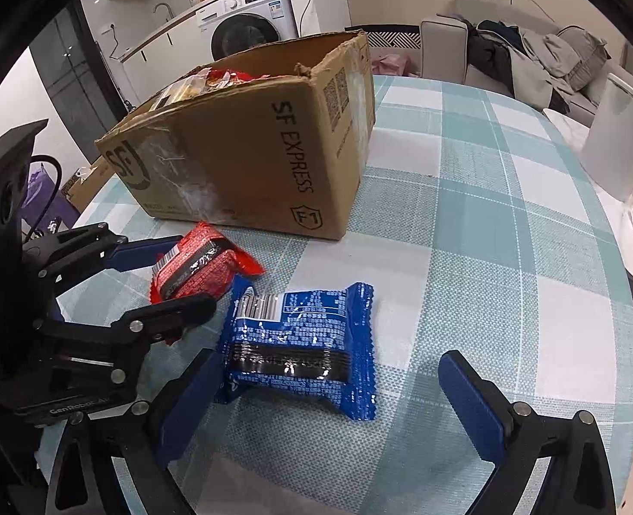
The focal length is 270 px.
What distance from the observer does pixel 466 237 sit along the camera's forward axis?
0.533 ft

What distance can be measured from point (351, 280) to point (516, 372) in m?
0.114

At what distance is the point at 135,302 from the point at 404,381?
210 mm

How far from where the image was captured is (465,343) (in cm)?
12.3

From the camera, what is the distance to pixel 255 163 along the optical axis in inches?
5.36

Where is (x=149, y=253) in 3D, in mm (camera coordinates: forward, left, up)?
(156, 115, 5)

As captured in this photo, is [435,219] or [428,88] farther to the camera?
[428,88]

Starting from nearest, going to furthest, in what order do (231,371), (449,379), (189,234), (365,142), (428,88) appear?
(449,379) < (231,371) < (189,234) < (365,142) < (428,88)

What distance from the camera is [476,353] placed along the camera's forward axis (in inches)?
4.65

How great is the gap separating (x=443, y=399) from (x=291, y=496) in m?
0.093

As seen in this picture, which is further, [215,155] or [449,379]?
[215,155]

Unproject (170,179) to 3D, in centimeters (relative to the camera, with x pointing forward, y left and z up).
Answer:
(17.0, 10.8, 6.0)

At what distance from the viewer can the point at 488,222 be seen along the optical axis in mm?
166

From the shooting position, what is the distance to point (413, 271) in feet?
0.508

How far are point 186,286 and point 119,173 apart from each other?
0.494 feet

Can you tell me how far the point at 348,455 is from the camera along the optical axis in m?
0.101

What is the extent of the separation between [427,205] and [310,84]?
0.131 m

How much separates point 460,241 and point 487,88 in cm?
130.9

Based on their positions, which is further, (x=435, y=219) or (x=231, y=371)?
(x=435, y=219)

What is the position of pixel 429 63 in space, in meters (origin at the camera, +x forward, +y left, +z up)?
(0.932, -0.518, 0.947)

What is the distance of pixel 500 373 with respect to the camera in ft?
0.354

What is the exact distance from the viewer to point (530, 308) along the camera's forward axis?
123 millimetres

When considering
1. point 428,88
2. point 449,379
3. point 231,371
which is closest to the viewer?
point 449,379
